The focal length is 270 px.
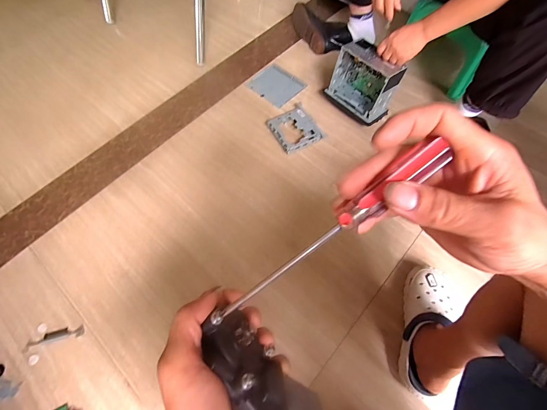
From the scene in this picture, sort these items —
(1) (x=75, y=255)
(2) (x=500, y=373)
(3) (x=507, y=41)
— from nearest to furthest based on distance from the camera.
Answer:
(2) (x=500, y=373) < (3) (x=507, y=41) < (1) (x=75, y=255)

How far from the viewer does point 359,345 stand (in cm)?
65.2

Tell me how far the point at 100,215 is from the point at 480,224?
906 mm

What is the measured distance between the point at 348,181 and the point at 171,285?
2.133ft

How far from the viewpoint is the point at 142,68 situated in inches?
41.33

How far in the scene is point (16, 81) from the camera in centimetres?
105.3

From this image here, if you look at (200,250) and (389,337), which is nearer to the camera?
(389,337)

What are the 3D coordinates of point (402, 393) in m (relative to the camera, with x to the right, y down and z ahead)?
(0.284, 0.418, 0.608)

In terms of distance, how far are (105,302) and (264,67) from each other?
936 mm

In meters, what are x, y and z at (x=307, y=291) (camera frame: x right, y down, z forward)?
(0.085, 0.218, 0.694)

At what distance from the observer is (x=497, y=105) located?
26.18 inches

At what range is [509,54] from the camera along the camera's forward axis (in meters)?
0.569

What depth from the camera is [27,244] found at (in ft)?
2.606

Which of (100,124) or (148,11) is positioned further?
(148,11)

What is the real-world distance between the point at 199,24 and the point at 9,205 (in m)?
0.841

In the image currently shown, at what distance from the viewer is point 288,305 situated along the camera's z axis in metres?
0.683

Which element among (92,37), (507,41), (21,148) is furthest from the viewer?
(92,37)

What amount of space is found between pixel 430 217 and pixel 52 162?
1.092m

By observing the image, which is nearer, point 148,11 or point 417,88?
point 417,88

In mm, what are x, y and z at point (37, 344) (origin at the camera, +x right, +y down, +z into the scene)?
(-573, 340, 667)

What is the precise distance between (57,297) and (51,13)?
4.231ft

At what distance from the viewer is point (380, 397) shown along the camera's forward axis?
0.604 m

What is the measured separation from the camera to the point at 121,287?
721 mm
